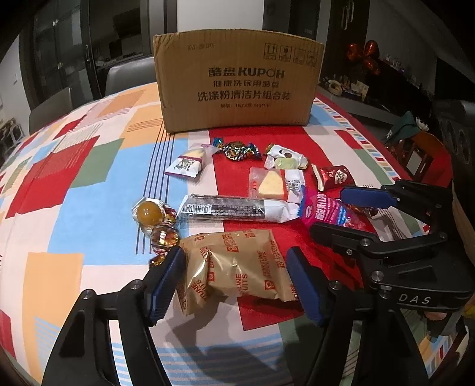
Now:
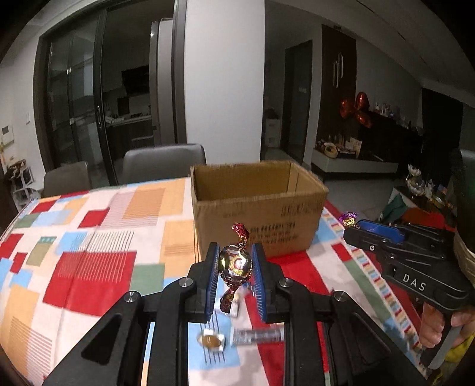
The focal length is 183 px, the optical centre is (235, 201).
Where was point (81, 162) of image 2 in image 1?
[65, 89]
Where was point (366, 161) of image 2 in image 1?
[372, 108]
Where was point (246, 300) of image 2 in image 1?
[214, 160]
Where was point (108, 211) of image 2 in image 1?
[84, 117]
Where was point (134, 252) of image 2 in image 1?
[97, 137]
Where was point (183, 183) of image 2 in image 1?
hidden
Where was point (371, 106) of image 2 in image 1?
[381, 56]
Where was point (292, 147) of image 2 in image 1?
hidden
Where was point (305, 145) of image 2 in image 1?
hidden
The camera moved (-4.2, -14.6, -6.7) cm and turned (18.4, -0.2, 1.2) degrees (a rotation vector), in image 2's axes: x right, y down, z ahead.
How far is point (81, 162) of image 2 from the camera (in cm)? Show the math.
In image 1: (65, 89)
Lens distortion: too large to triangulate
Estimated depth ≈ 61.0 cm
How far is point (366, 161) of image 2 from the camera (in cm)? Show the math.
In image 1: (372, 108)
Lens distortion: too large to triangulate
Estimated depth ≈ 220.1 cm
